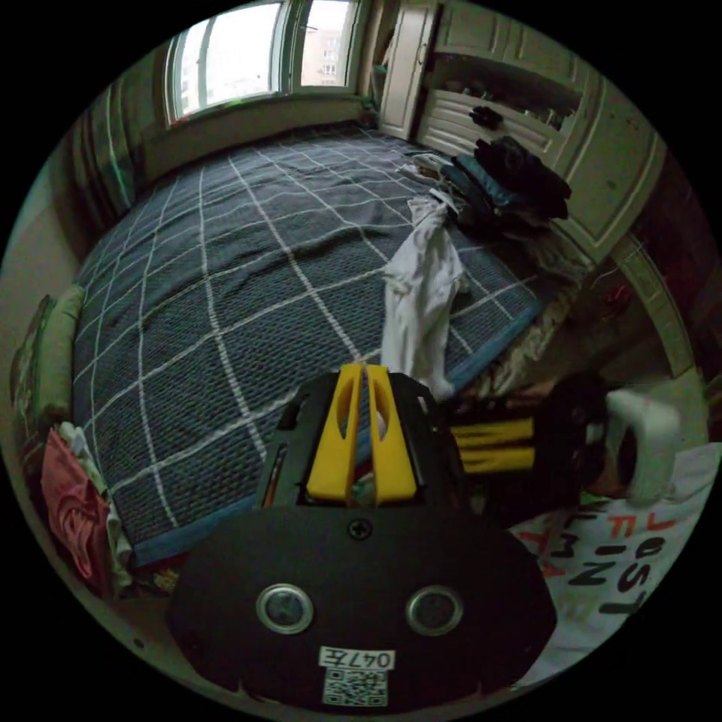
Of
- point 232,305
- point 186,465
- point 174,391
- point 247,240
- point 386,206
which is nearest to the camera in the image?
point 186,465

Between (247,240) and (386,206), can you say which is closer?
(247,240)

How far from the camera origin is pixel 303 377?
333 mm

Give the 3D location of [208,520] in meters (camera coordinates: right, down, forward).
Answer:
(-0.238, 0.236, 0.218)

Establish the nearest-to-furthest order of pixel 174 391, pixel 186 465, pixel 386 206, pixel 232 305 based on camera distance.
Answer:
pixel 186 465 → pixel 174 391 → pixel 232 305 → pixel 386 206

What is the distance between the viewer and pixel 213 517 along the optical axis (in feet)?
0.732

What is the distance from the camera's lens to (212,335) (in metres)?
0.345

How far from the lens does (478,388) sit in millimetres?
392

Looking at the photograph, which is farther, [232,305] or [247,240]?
[247,240]

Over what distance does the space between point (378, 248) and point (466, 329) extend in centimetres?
31.4

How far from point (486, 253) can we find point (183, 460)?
97.4 centimetres

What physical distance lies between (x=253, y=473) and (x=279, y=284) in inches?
14.70

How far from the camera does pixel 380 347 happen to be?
39.0 cm

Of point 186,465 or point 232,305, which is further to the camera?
point 232,305

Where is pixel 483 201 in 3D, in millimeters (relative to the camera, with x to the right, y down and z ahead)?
(395, -543, 503)

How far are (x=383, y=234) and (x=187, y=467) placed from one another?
0.720m

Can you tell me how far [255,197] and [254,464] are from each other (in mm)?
892

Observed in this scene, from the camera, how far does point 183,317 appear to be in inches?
14.21

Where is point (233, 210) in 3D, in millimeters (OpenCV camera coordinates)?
(-464, -557, 545)

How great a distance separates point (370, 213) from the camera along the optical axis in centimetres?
60.1

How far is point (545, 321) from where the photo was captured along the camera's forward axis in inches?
20.71

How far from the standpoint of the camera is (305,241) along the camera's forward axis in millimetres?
497

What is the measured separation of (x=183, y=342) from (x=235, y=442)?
245mm
